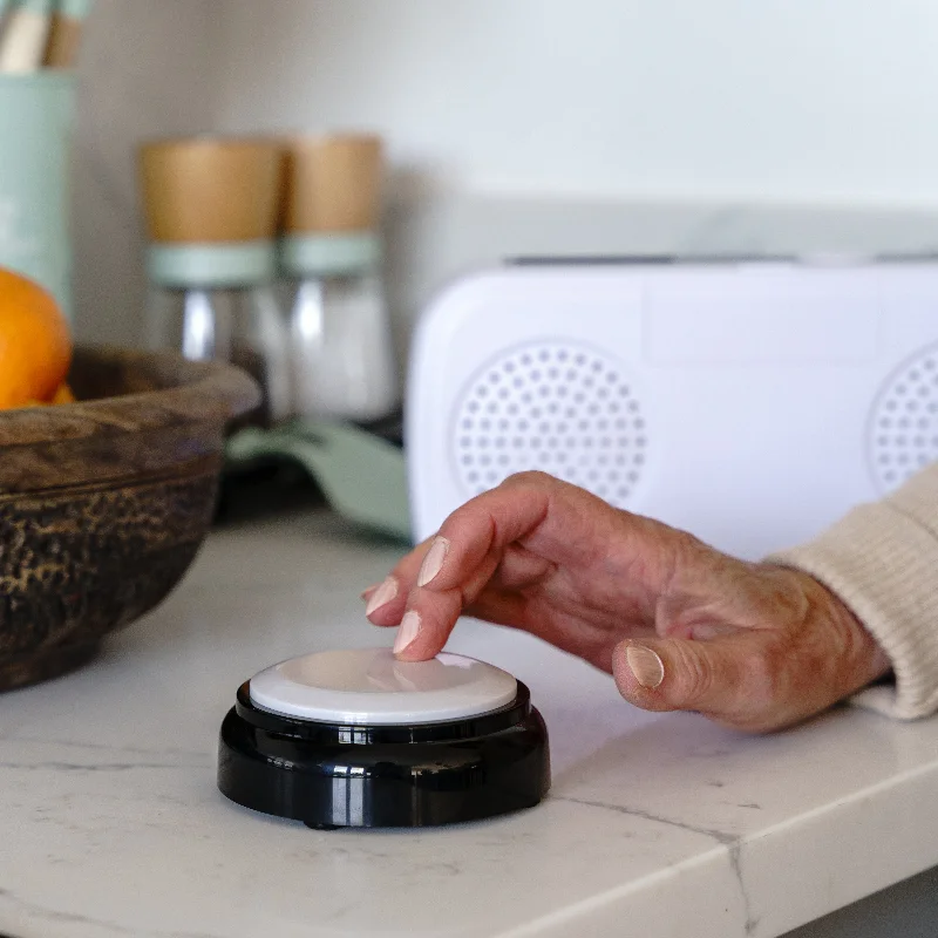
the black and white talking button at [382, 740] major axis length: 8.7 centimeters
sensor-to-wooden jar lid at [211, 189] distance: 100.1 centimeters
the wooden jar lid at [211, 189] - width: 6.5 centimeters
the perforated speaker grille at [552, 421] distance from viewpoint: 81.9 centimeters
physical length of the perforated speaker grille at [552, 421]: 7.1 centimeters
